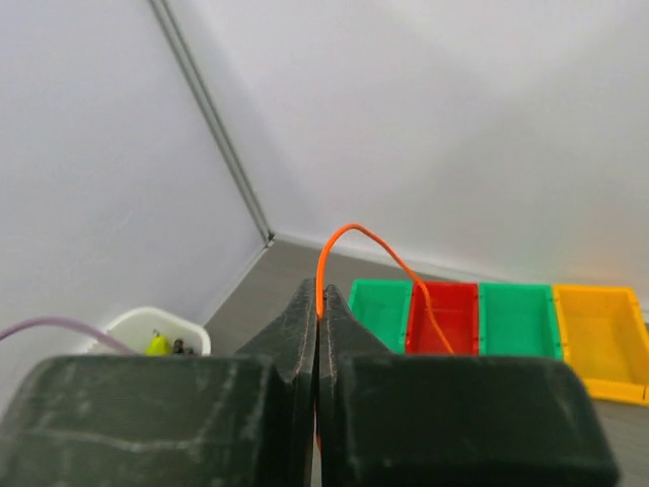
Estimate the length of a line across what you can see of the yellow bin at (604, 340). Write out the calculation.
Actual span ≈ 18.4 cm
Opposite edges: (600, 287), (600, 398)
Span in the image = 398 - 287 = 111 px
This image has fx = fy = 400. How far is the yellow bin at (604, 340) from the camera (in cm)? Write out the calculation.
Distance = focal length · actual span / span in the image = 400 · 18.4 / 111 = 66.3 cm
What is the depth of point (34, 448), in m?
0.03
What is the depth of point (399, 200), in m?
0.83
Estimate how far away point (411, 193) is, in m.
0.80
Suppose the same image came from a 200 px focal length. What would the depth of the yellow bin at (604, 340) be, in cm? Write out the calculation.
Distance = focal length · actual span / span in the image = 200 · 18.4 / 111 = 33.2 cm
